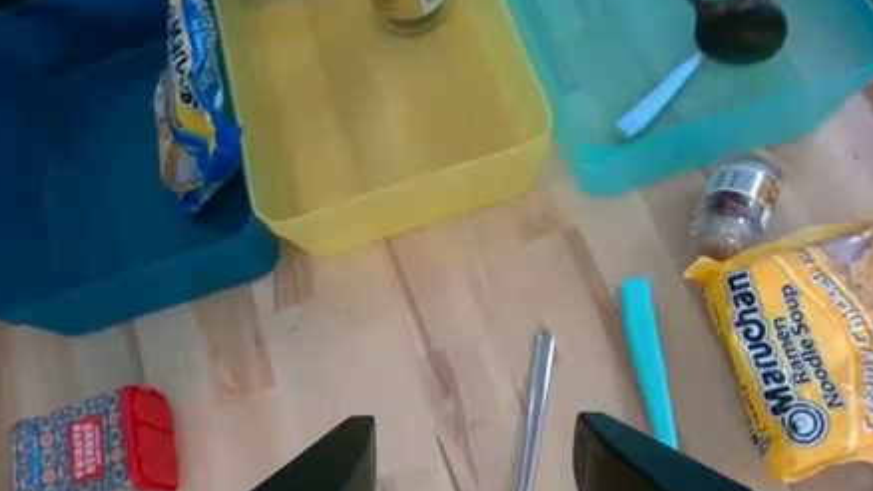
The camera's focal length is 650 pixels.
Input: how much further forward from the fingertips to the bare metal spoon near (521, 486)
In inches, please.
Output: 8.9
Input: In 3D, how far are the fingertips from the yellow ramen packet near (850, 354)? In inches, please.
Output: 12.1
Input: does the gripper need to shift left to line up with the bare metal spoon near (521, 486)
True or false?
Output: false
Input: Determine the vertical component, in the gripper camera image, of the bare metal spoon near (521, 486)'s offset from the gripper's pointing line. In inches, please. Count down as positive.
Output: 6.2
